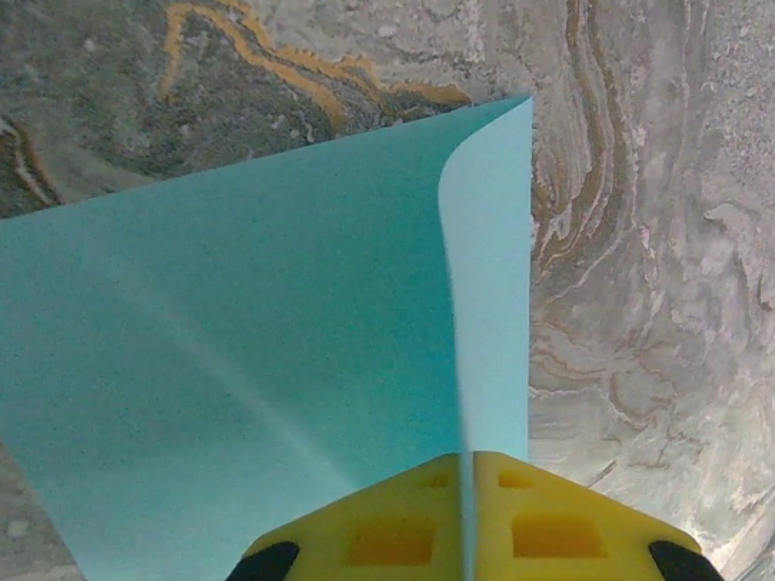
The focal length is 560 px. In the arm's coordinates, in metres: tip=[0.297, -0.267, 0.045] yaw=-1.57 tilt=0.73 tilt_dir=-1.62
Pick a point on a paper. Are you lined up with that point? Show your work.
Paper: pixel (255, 345)
Going straight down, the gripper lands at: (376, 402)
Offset right in the image: about -0.021 m
Offset up in the image: about 0.023 m
Image right, in the arm's axes = (cos(yaw), sin(yaw)) = (cos(-1.57), sin(-1.57)) = (0.001, -1.000)
Image up, in the arm's axes = (-sin(yaw), cos(yaw)) = (1.000, 0.001)
Move = offset right * image right + offset up * image up = -0.021 * (0.001, -1.000) + 0.023 * (1.000, 0.001) = (0.023, 0.021) m
Goal = tip + move = (0.297, -0.267) + (0.023, 0.021) = (0.320, -0.246) m
Distance to move = sqrt(0.023^2 + 0.021^2) = 0.031 m
Lined up (within 0.02 m)? 0.031 >= 0.02, so no
